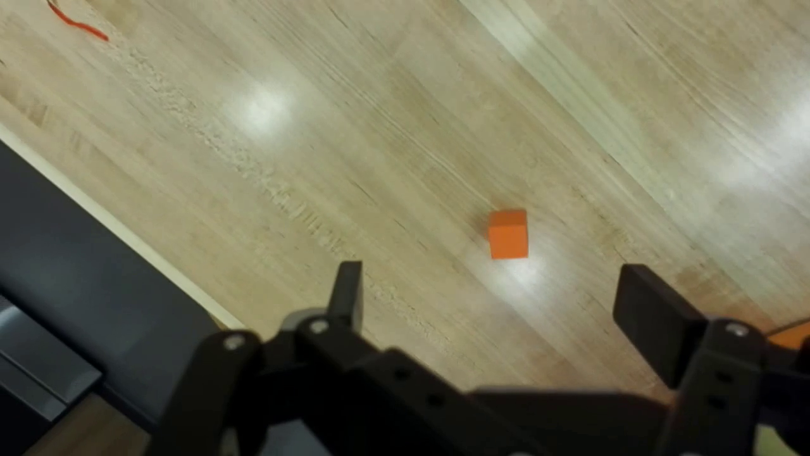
The width across the orange block near (509, 234) works out to 0.03 m.
